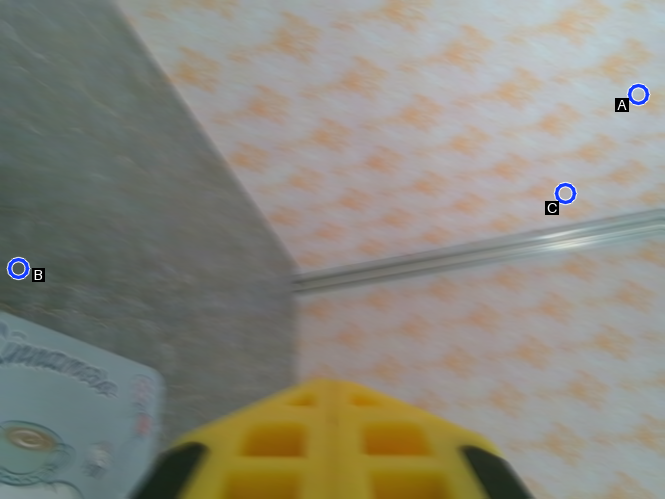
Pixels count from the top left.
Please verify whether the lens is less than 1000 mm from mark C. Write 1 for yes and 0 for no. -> 1
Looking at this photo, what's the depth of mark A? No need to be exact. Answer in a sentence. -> Looking through the camera, mark A is about 527 mm away.
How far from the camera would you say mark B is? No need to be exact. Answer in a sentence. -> Looking through the camera, mark B is about 259 mm away.
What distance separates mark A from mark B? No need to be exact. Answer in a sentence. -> In the real scene, mark A and mark B are separated by 693 mm, point to point.
